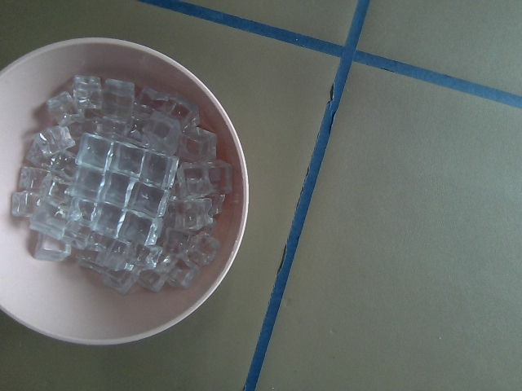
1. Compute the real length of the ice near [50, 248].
2.6 cm
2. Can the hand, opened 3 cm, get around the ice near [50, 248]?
yes
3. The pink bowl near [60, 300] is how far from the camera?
28.5 cm
